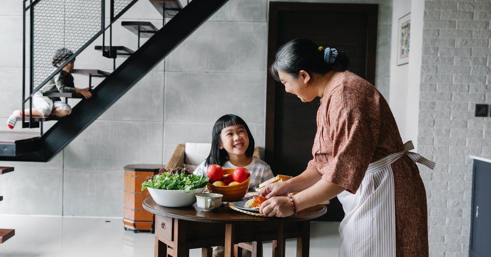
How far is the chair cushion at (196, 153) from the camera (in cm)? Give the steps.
Edge pixels: (184, 151), (209, 151)
Real size ≈ 25.7 cm
Size in pixels = 209 - 184 = 25 px
Focal length ≈ 450 px
Distance = focal length × real size / size in pixels = 450 × 25.7 / 25 = 462.6 cm
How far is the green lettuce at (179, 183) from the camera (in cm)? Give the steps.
Edge pixels: (144, 181), (207, 184)
Real size ≈ 28.2 cm
Size in pixels = √((207 - 144)² + (184 - 181)²) = 63 px
Distance = focal length × real size / size in pixels = 450 × 28.2 / 63 = 201.4 cm
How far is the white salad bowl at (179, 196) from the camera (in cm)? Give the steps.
Edge pixels: (146, 189), (204, 189)
Real size ≈ 25.3 cm
Size in pixels = 204 - 146 = 58 px
Distance = focal length × real size / size in pixels = 450 × 25.3 / 58 = 196.3 cm
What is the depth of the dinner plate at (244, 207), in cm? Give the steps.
Edge pixels: (234, 203), (259, 211)
Real size ≈ 11.5 cm
Size in pixels = √((259 - 234)² + (211 - 203)²) = 26 px
Distance = focal length × real size / size in pixels = 450 × 11.5 / 26 = 199.0 cm
